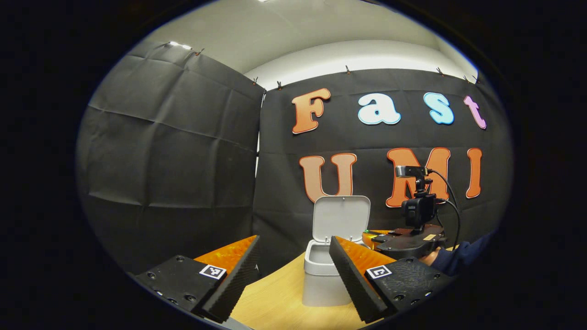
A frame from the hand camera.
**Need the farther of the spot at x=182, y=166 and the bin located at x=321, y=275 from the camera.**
spot at x=182, y=166

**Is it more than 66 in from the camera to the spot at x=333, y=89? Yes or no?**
No.

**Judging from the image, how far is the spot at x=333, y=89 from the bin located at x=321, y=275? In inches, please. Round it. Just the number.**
45

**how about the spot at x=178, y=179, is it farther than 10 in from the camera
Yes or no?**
Yes.

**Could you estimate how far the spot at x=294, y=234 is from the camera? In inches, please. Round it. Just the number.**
33

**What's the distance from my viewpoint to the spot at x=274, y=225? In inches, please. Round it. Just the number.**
34

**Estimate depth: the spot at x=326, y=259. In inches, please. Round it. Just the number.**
19

